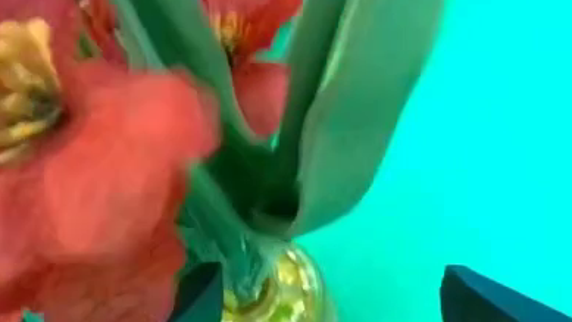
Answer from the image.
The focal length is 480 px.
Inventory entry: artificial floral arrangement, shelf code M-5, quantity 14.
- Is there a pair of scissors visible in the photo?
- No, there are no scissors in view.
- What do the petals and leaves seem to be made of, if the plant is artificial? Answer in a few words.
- Fabric or soft plastic
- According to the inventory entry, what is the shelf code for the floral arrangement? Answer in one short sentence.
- The shelf code is M-5.
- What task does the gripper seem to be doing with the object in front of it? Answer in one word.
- Grasping
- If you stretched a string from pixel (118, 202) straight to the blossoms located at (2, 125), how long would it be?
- 1.9 cm
